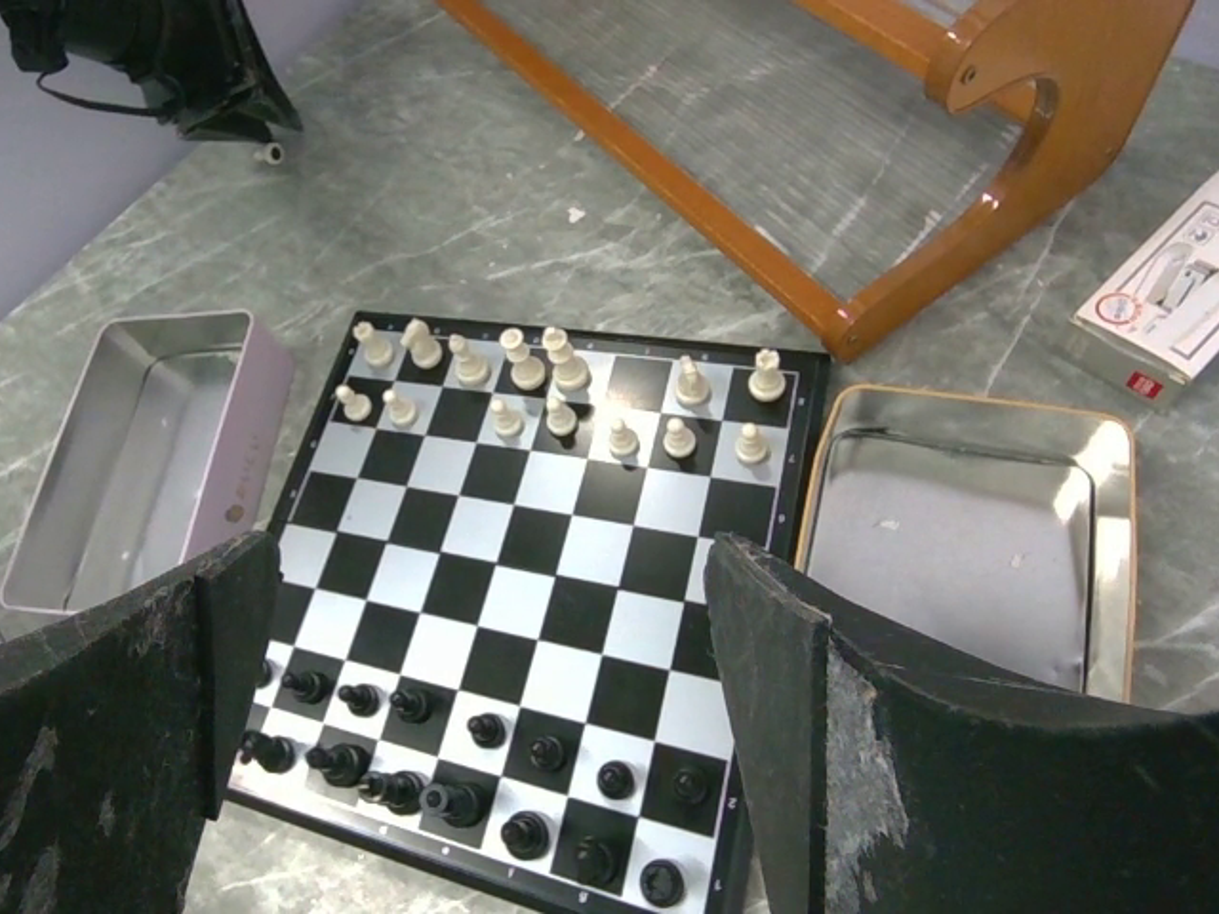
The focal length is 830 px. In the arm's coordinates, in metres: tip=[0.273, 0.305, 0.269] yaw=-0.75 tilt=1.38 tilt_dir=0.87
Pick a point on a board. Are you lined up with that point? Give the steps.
Board: at (492, 560)
Where the gripper would land if lowered straight down: (653, 759)
Error right in the picture: about -0.074 m
Error up in the picture: about 0.097 m
Picture right, in the arm's axes = (cos(yaw), sin(yaw)) = (cos(-0.75), sin(-0.75)) = (0.732, -0.682)
Picture up, in the arm's axes = (-sin(yaw), cos(yaw)) = (0.682, 0.732)
Move = error right * picture right + error up * picture up = -0.074 * (0.732, -0.682) + 0.097 * (0.682, 0.732) = (0.012, 0.121) m
Target = tip + move = (0.273, 0.305) + (0.012, 0.121) = (0.285, 0.426) m
Distance to move = sqrt(0.012^2 + 0.121^2) = 0.122 m
Lined up (within 0.02 m)? 0.122 >= 0.02, so no
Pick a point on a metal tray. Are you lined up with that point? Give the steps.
Metal tray: at (968, 513)
Where the gripper would land if lowered straight down: (653, 759)
Error right in the picture: about 0.151 m
Error up in the picture: about 0.102 m
Picture right, in the arm's axes = (cos(yaw), sin(yaw)) = (cos(-0.75), sin(-0.75)) = (0.732, -0.682)
Picture up, in the arm's axes = (-sin(yaw), cos(yaw)) = (0.682, 0.732)
Move = error right * picture right + error up * picture up = 0.151 * (0.732, -0.682) + 0.102 * (0.682, 0.732) = (0.180, -0.028) m
Target = tip + move = (0.273, 0.305) + (0.180, -0.028) = (0.453, 0.277) m
Distance to move = sqrt(0.180^2 + (-0.028)^2) = 0.182 m
Lined up (within 0.02 m)? 0.182 >= 0.02, so no
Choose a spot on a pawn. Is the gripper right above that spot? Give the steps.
Pawn: at (357, 404)
Where the gripper would land if lowered straight down: (653, 759)
Error right in the picture: about -0.156 m
Error up in the picture: about 0.198 m
Picture right, in the arm's axes = (cos(yaw), sin(yaw)) = (cos(-0.75), sin(-0.75)) = (0.732, -0.682)
Picture up, in the arm's axes = (-sin(yaw), cos(yaw)) = (0.682, 0.732)
Move = error right * picture right + error up * picture up = -0.156 * (0.732, -0.682) + 0.198 * (0.682, 0.732) = (0.021, 0.251) m
Target = tip + move = (0.273, 0.305) + (0.021, 0.251) = (0.294, 0.556) m
Distance to move = sqrt(0.021^2 + 0.251^2) = 0.252 m
Lined up (within 0.02 m)? 0.252 >= 0.02, so no
